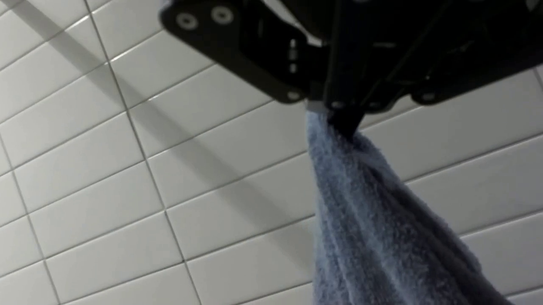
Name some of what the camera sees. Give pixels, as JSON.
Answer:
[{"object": "towel", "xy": [360, 220]}]

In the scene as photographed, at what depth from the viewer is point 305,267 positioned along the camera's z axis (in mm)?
399
